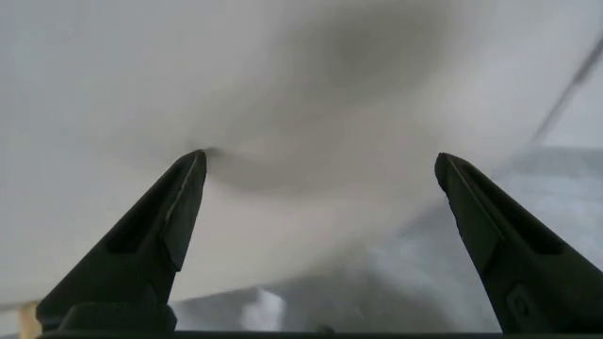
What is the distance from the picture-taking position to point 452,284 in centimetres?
55.7

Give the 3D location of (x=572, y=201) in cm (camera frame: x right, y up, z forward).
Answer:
(44.3, -5.2, 49.5)

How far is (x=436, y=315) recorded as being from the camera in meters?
0.56

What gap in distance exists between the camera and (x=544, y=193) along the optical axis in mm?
516

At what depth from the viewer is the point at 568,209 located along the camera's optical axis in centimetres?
49.6

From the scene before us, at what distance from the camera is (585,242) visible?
47.7 cm

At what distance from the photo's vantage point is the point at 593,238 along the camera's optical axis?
473 millimetres

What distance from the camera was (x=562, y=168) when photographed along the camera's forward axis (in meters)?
0.51

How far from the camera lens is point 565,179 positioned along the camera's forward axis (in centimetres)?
50.5

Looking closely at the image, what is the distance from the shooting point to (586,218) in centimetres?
48.2
